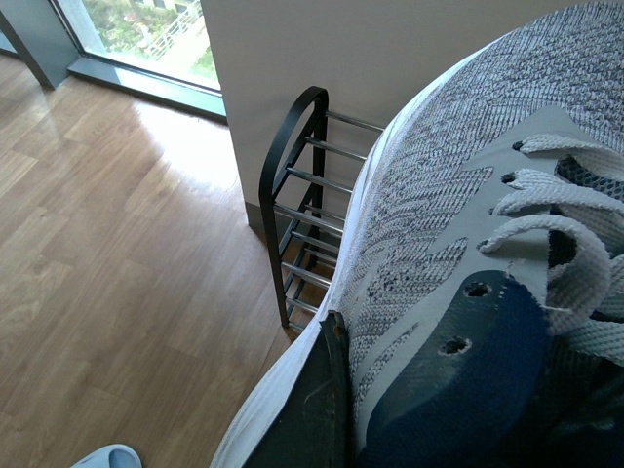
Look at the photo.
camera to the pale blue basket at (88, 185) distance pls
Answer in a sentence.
The camera can't see the pale blue basket from here.

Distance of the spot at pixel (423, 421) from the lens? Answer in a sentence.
The camera is 6.2 cm from the spot at pixel (423, 421).

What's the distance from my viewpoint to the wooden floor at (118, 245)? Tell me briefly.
Maybe 101.1 cm.

